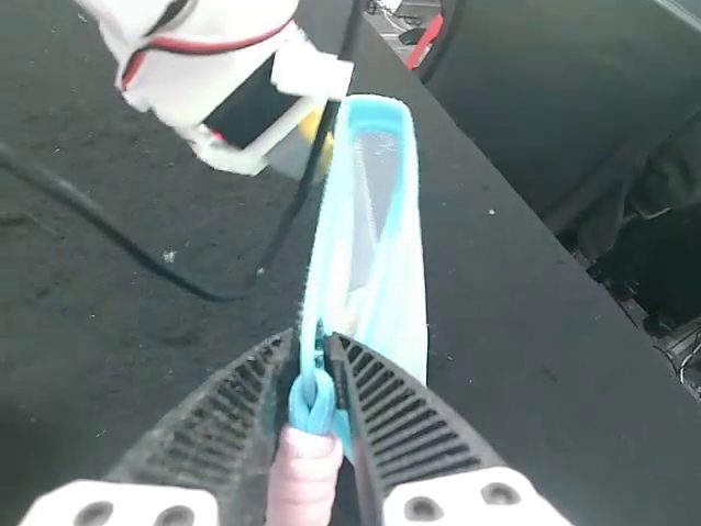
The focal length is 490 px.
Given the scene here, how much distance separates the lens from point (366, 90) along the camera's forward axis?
0.487m

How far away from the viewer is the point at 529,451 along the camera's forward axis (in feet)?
1.113

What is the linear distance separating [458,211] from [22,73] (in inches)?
13.92

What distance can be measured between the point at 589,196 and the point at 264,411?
29.21 inches

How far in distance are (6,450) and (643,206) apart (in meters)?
0.825

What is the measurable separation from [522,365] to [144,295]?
27.2 cm

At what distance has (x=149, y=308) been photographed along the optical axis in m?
0.302

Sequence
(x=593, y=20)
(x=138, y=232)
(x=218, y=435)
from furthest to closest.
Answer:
(x=593, y=20)
(x=138, y=232)
(x=218, y=435)

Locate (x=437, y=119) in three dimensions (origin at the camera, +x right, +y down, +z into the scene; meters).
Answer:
(0.089, -0.146, 0.501)

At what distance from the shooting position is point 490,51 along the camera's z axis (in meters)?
0.715

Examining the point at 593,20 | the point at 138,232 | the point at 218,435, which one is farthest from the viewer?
the point at 593,20

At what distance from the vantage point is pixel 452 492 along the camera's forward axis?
0.253 ft

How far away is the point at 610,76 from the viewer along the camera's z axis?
62.4 cm

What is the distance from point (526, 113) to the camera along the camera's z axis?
2.352 feet

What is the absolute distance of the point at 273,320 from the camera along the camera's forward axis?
12.81 inches

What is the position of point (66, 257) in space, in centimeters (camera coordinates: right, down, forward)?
(-17.0, -0.3, 30.1)

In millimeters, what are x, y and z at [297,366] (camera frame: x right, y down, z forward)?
(-14, 27, 128)

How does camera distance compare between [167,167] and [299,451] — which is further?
[167,167]

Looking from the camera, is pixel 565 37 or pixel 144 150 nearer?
pixel 144 150

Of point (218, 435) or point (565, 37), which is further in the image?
point (565, 37)

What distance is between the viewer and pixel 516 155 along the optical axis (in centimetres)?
75.6

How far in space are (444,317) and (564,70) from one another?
18.30 inches

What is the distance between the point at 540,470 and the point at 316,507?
259 millimetres
